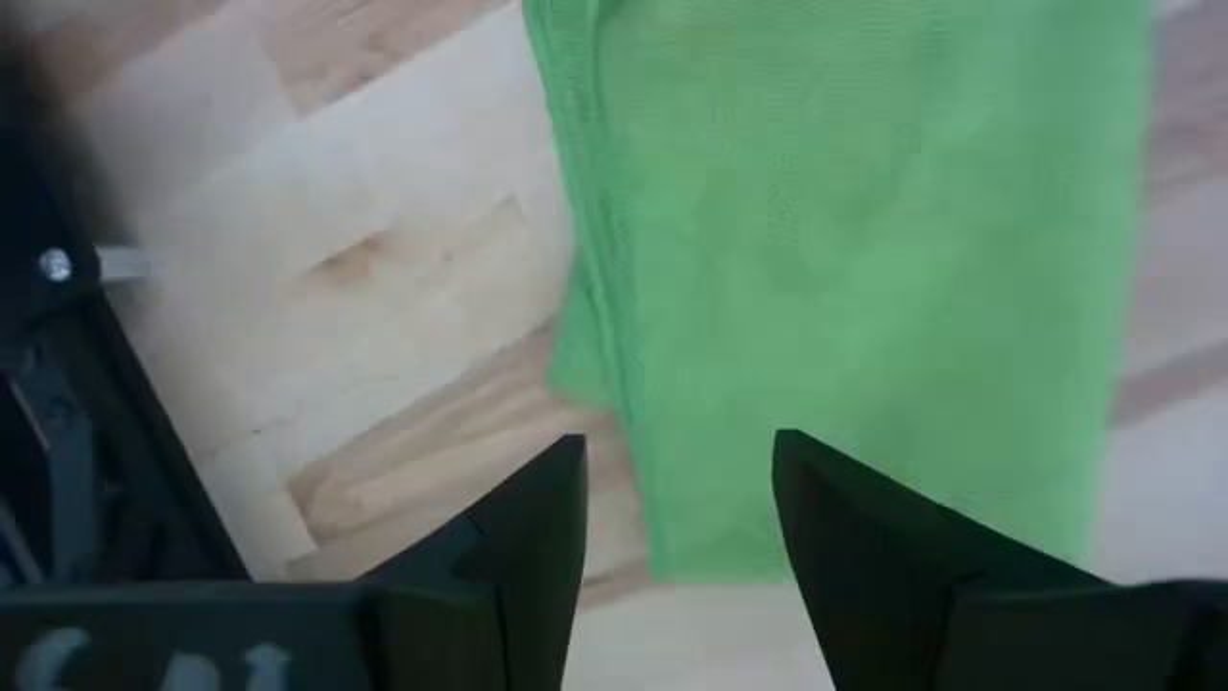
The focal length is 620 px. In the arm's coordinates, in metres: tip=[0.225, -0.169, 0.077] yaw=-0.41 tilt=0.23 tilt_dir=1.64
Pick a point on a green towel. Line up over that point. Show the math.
Green towel: pixel (850, 164)
Spot straight below the gripper: (682, 374)
Error right in the image ≈ 0.046 m
Error up in the image ≈ 0.062 m
Image right, in the arm's axes = (cos(yaw), sin(yaw)) = (cos(-0.41), sin(-0.41)) = (0.917, -0.399)
Image up, in the arm's axes = (-sin(yaw), cos(yaw)) = (0.399, 0.917)
Move = error right × image right + error up × image up = 0.046 × (0.917, -0.399) + 0.062 × (0.399, 0.917) = (0.067, 0.038) m
New position = tip + move = (0.225, -0.169) + (0.067, 0.038) = (0.292, -0.131) m
Length of the move = √(0.067² + 0.038²) = 0.077 m
Lined up before moving (within 0.02 m)? 0.077 ≥ 0.02, so no
